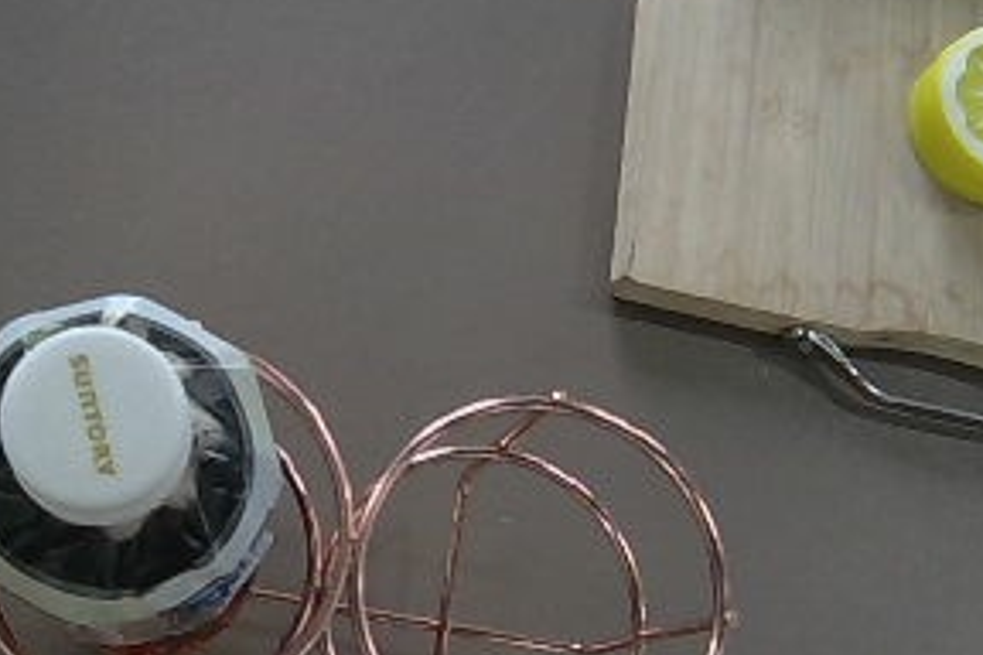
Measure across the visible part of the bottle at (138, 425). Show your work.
Real span ≈ 6.8 cm
Opposite edges: (36, 605), (197, 324)
Span in pixels = √((197 - 36)² + (605 - 324)²) = 324 px
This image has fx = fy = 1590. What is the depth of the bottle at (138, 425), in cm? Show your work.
Depth = focal length · real span / span in pixels = 1590 · 6.8 / 324 = 33.4 cm
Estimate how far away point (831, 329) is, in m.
0.530
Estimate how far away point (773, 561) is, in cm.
51.2
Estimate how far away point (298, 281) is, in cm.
50.9
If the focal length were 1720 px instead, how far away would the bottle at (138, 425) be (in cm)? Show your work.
Depth = focal length · real span / span in pixels = 1720 · 6.8 / 324 = 36.1 cm
